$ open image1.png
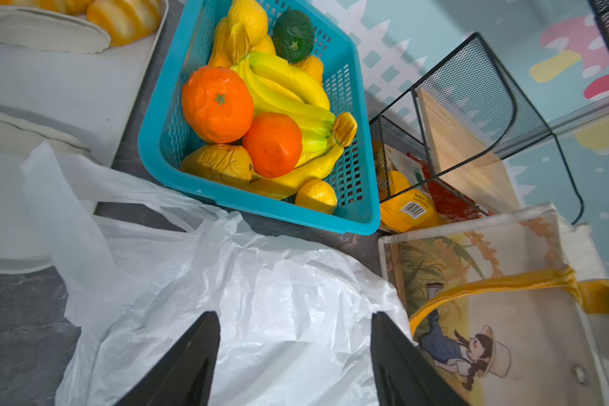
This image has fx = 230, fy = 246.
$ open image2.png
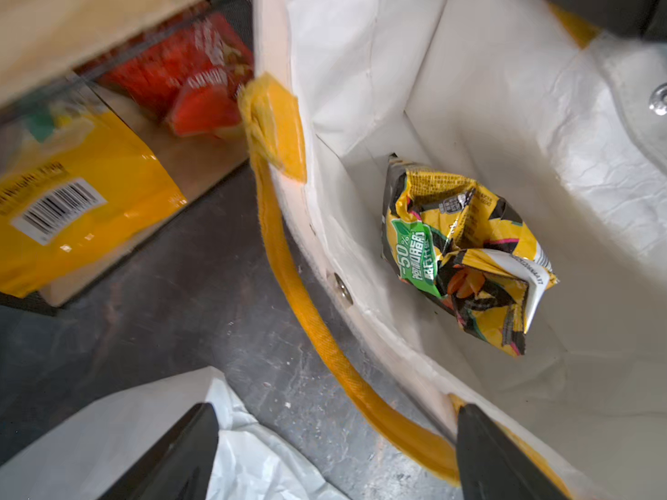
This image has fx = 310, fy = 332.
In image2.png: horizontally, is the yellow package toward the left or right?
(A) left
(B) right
(A) left
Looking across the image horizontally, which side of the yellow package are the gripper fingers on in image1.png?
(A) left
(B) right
(A) left
